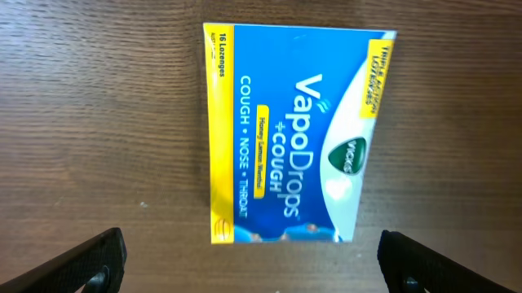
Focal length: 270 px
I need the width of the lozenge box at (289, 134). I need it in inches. Looks like 3 inches.
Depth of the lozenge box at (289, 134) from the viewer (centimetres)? It's roughly 12 centimetres from the lens.
